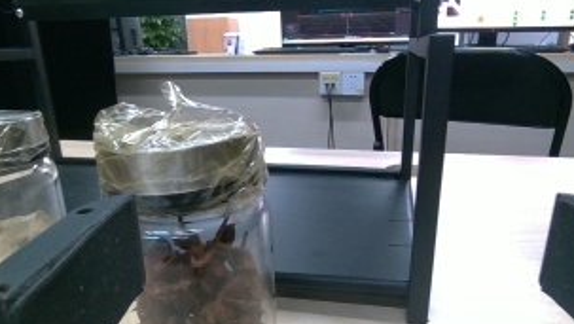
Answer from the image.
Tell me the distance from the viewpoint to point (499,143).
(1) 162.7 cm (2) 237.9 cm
1
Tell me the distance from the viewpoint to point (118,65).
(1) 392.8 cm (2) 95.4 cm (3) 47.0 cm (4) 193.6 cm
4
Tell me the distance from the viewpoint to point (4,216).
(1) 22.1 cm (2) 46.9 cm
1
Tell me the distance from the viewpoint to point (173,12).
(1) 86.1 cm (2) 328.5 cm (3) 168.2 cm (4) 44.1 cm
4
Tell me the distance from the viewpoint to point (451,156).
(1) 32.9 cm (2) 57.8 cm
2
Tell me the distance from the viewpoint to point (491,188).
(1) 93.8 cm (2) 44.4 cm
2
